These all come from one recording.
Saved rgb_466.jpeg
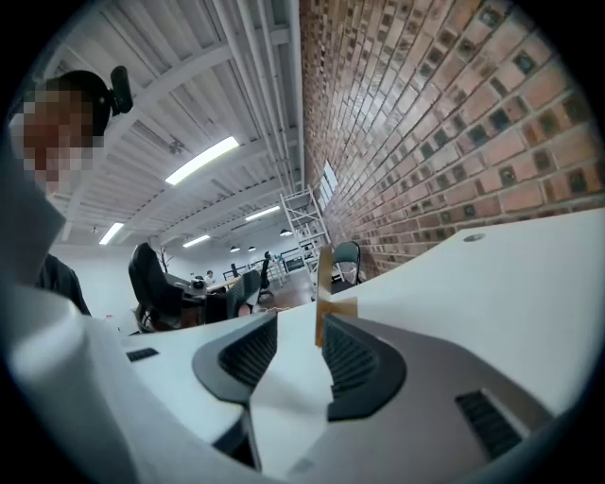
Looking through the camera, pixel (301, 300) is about 2.77 metres away.
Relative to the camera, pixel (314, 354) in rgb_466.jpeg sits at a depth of 0.16 metres.
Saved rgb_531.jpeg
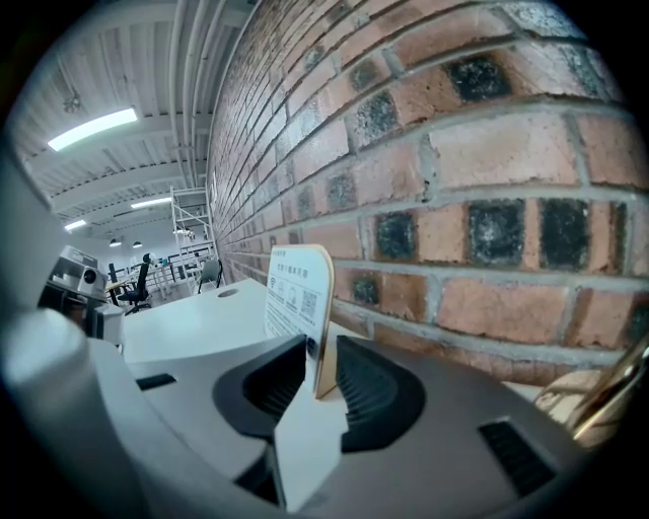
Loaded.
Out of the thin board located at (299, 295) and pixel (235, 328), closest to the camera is the thin board located at (299, 295).
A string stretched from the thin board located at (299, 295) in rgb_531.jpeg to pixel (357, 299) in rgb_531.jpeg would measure 0.10 metres.
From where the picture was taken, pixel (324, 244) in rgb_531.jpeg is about 0.22 metres away.
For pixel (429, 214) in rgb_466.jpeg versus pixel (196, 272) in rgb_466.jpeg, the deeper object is pixel (196, 272) in rgb_466.jpeg.
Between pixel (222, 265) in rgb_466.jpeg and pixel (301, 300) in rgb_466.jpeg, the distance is 3.43 metres.
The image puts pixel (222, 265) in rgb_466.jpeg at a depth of 4.69 metres.
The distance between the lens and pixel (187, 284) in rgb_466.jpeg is 0.18 metres.
